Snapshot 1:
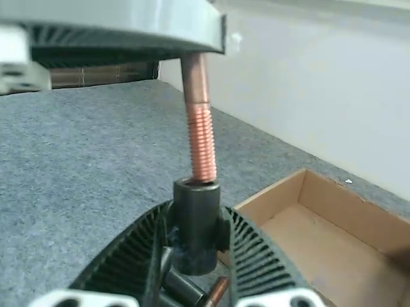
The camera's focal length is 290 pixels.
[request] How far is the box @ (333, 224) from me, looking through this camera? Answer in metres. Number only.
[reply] 0.348
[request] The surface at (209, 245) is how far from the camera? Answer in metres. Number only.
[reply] 0.114
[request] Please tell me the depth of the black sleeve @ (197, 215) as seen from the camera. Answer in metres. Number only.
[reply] 0.110
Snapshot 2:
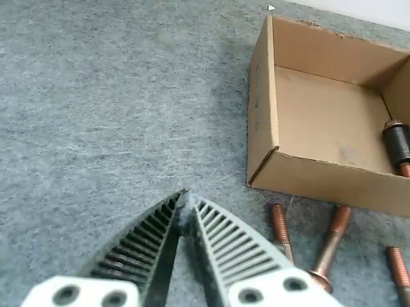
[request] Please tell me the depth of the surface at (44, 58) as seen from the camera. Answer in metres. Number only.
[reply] 0.251
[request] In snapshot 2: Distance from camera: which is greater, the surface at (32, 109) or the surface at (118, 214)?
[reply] surface at (32, 109)
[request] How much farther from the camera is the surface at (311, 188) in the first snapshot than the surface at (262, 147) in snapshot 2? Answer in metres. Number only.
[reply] 0.169
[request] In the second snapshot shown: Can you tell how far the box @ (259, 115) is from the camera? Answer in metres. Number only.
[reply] 0.208
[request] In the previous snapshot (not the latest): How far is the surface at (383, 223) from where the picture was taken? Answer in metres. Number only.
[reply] 0.308
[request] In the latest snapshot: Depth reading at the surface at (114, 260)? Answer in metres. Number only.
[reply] 0.088
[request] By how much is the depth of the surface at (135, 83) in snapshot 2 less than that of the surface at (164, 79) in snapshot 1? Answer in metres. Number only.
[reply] 0.513
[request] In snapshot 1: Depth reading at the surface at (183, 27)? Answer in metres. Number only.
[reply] 0.073
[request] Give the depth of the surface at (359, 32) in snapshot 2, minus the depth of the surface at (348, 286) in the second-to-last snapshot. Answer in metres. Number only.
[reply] 0.074
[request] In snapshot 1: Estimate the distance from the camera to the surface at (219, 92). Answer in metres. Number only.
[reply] 0.634
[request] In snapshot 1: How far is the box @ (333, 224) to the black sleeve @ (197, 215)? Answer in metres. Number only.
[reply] 0.289
